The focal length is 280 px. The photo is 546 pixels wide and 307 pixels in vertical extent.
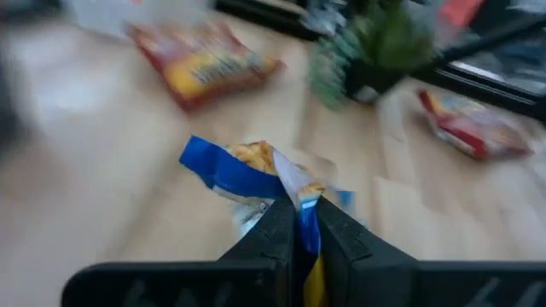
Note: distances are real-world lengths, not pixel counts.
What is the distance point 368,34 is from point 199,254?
0.279m

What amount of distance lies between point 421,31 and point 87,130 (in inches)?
13.08

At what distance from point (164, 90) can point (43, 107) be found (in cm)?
9.7

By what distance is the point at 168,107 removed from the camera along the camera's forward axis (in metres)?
0.258

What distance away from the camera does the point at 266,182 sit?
0.111 meters

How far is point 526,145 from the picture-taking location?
358 millimetres

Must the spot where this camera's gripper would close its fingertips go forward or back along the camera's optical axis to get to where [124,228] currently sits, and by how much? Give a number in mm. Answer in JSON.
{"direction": "forward", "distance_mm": 59}

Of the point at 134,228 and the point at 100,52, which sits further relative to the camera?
the point at 100,52

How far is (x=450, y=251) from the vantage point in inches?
8.71

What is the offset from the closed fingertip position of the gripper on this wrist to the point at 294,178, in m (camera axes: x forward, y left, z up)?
(-0.003, 0.003, 0.010)

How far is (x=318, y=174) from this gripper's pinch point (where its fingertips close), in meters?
0.140

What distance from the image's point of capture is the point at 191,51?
0.274 meters

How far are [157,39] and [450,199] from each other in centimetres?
33.2

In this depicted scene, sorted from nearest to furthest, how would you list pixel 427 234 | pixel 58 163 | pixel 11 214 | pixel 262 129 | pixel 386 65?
pixel 11 214, pixel 58 163, pixel 427 234, pixel 262 129, pixel 386 65

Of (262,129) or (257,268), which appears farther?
(262,129)

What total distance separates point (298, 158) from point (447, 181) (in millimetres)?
165

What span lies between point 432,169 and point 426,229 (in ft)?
0.296

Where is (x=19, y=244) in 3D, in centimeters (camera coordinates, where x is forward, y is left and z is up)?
(14.8, 13.9, -4.8)

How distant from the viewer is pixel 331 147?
28.0 centimetres

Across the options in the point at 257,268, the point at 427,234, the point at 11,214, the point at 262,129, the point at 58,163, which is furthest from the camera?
the point at 262,129

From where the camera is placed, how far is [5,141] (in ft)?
0.607

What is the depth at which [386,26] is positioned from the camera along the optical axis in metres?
0.289

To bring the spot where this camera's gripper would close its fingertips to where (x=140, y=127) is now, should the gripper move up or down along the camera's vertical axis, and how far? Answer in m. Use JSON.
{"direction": "up", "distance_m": 0.043}

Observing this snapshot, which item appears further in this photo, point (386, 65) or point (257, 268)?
point (386, 65)

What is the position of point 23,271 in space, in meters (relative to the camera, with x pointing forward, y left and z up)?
(0.140, 0.129, -0.059)

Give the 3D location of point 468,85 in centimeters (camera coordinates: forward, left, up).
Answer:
(46.2, -32.7, 11.9)

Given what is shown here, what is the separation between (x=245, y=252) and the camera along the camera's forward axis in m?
0.061
